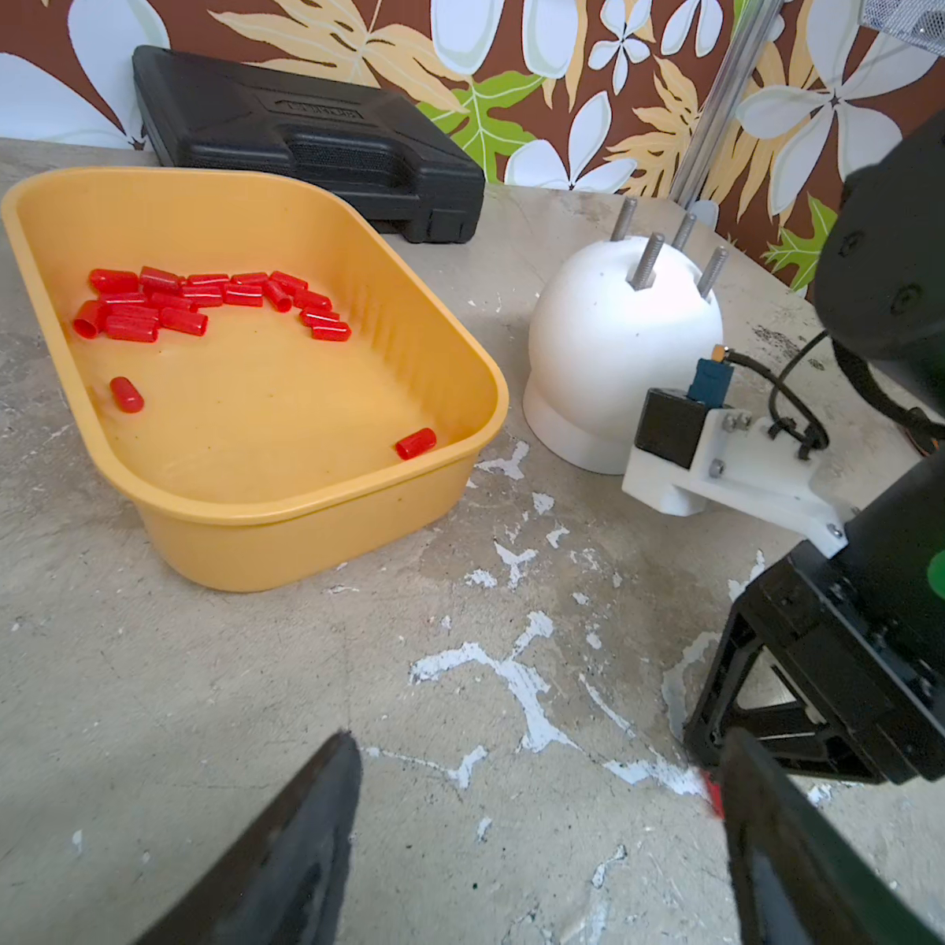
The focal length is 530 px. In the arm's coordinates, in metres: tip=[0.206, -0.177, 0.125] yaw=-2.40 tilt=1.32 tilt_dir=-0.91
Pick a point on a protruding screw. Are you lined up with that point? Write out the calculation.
Protruding screw: pixel (642, 277)
Spot straight below the gripper: (436, 909)
Offset right in the picture ≈ 0.053 m
Offset up in the picture ≈ 0.227 m
Picture right, in the arm's axes = (cos(yaw), sin(yaw)) = (cos(-2.40), sin(-2.40)) = (-0.737, -0.675)
Picture up, in the arm's axes = (-sin(yaw), cos(yaw)) = (0.675, -0.737)
Move = offset right × picture right + offset up × picture up = 0.053 × (-0.737, -0.675) + 0.227 × (0.675, -0.737) = (0.114, -0.203) m
Goal = tip + move = (0.206, -0.177) + (0.114, -0.203) = (0.320, -0.380) m
Distance to move = √(0.114² + (-0.203)²) = 0.233 m
Lined up (within 0.02 m)? 0.233 ≥ 0.02, so no
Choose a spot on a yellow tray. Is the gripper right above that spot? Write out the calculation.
Yellow tray: pixel (264, 477)
Spot straight below the gripper: (436, 909)
Offset right in the picture ≈ -0.108 m
Offset up in the picture ≈ 0.150 m
Picture right, in the arm's axes = (cos(yaw), sin(yaw)) = (cos(-2.40), sin(-2.40)) = (-0.737, -0.675)
Picture up, in the arm's axes = (-sin(yaw), cos(yaw)) = (0.675, -0.737)
Move = offset right × picture right + offset up × picture up = -0.108 × (-0.737, -0.675) + 0.150 × (0.675, -0.737) = (0.181, -0.038) m
Goal = tip + move = (0.206, -0.177) + (0.181, -0.038) = (0.387, -0.215) m
Distance to move = √(0.181² + (-0.038)²) = 0.185 m
Lined up (within 0.02 m)? 0.185 ≥ 0.02, so no
